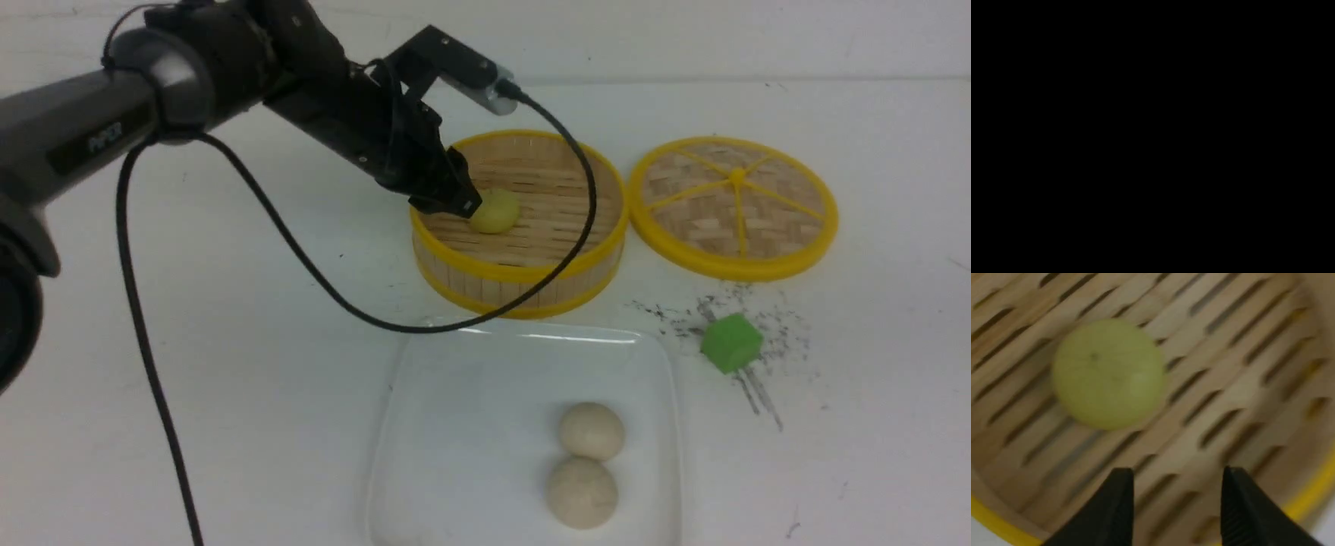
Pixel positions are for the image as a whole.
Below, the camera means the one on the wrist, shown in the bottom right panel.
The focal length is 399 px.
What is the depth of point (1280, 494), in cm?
19.3
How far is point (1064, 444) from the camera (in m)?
0.21
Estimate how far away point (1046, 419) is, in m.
0.22
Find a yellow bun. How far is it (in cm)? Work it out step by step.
Location: (1109, 373)
Edge pixels: (1052, 386), (1164, 363)
Apparent size = sqrt((1164 - 1052)^2 + (386 - 363)^2) = 114 px
Real size: about 5.9 cm
Distance = focal length * real size / apparent size = 399 * 5.9 / 114 = 20.7 cm
